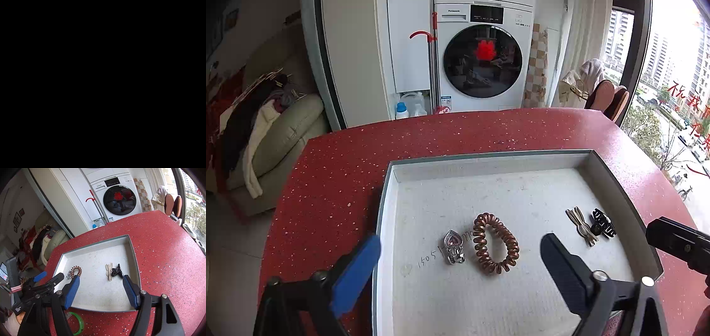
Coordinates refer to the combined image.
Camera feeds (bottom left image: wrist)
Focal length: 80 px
please estimate depth for the tray at pixel (x=98, y=243)
around 27.0 cm
What's the depth of the rabbit clip at pixel (x=109, y=271) in this frame?
around 21.1 cm
Which sits closer to the camera, the spot at (x=141, y=247) or the spot at (x=144, y=279), in this frame?
the spot at (x=144, y=279)
What depth does the camera see the spot at (x=92, y=301) at?
around 17.8 cm
Where along the depth axis is the spot at (x=77, y=298), counting from the camera?
around 19.9 cm
